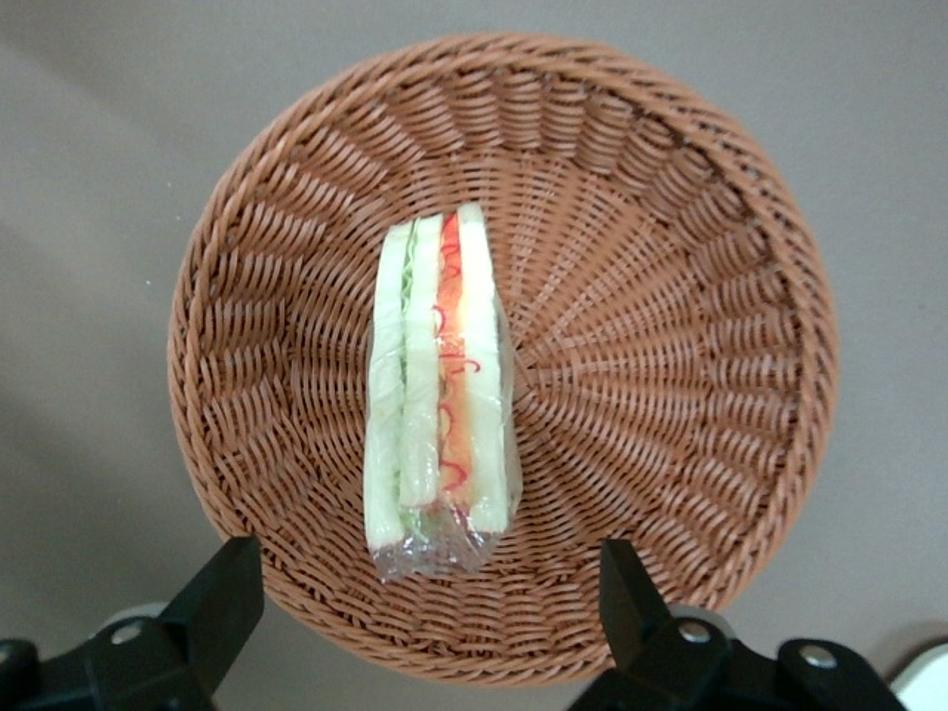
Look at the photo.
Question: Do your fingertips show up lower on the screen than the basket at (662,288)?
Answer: Yes.

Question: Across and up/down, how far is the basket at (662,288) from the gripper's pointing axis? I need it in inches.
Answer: Shift 4.0 in to the right and 2.7 in up.

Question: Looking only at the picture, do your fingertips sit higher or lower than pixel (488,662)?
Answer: In the picture, the fingertips appear higher than pixel (488,662).

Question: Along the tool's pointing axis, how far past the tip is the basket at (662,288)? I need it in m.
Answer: The basket at (662,288) is 0.128 m ahead.

